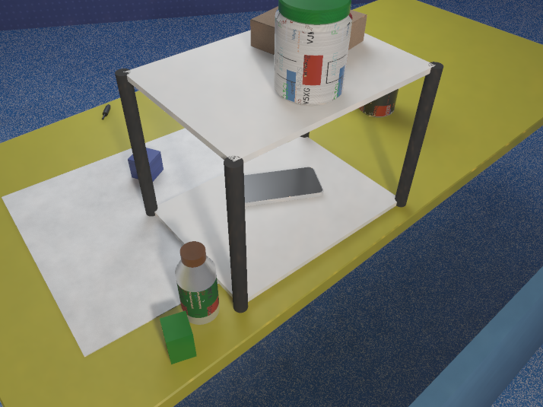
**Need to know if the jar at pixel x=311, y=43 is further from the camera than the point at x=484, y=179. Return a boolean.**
False

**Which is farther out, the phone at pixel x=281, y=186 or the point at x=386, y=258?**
The point at x=386, y=258.

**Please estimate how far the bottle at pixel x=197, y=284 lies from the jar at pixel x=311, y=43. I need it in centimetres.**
29.9cm.

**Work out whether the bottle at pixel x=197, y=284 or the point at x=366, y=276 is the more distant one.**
The point at x=366, y=276.

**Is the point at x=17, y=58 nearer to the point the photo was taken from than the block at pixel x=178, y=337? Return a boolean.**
False

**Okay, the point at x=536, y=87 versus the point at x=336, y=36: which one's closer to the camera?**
The point at x=336, y=36.

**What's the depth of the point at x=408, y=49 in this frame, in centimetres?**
123.7cm.

